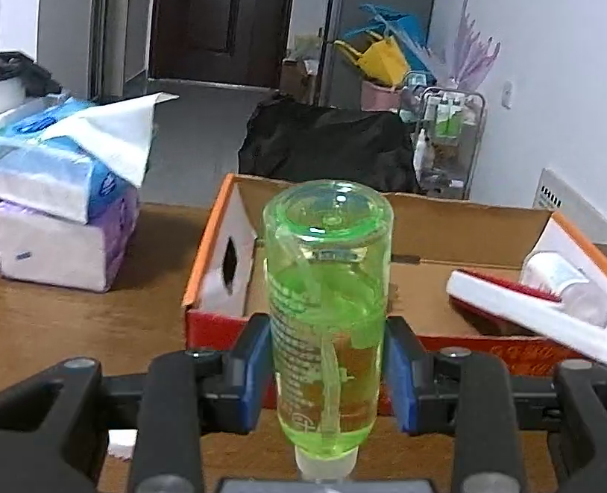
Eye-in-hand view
1. between the point at x=473, y=418 and the point at x=18, y=197 which is further from camera
Reply in plain English.
The point at x=18, y=197.
2. The point at x=22, y=31 and the point at x=130, y=400: distance in m? Reply in plain English.
I get 2.727 m.
3. Looking at this photo, is the point at x=168, y=10 farther from the camera than the point at x=122, y=118? (Y/N)
Y
4. Identify whichever of the point at x=130, y=400 and the point at x=22, y=31 lies farther from the camera. Reply in plain English.
The point at x=22, y=31 sits farther back.
5. Let me know the depth of the point at x=356, y=160. Measure in m. Reply in plain English.
About 1.535 m.
6. Give the 3D distance separating the point at x=168, y=10 and the point at x=356, y=160. Measure in m. Reply in plain English.
Roughly 3.456 m.
